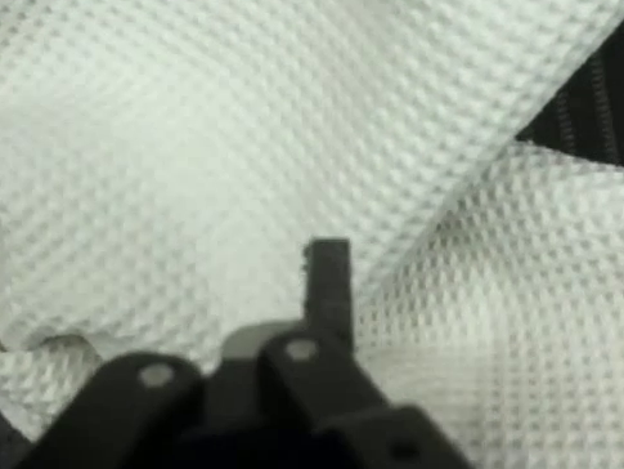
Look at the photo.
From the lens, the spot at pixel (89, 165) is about 23.4 centimetres away.
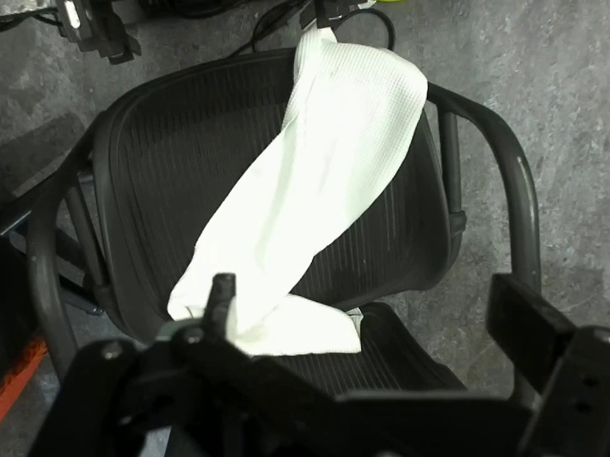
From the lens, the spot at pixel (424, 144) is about 69.0 centimetres away.
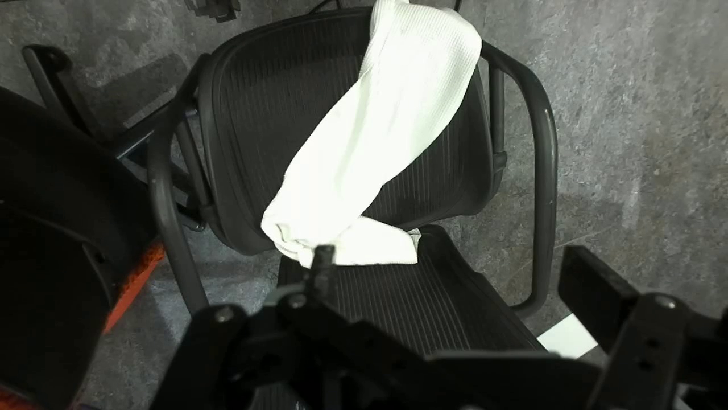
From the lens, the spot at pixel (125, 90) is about 111.3 centimetres away.
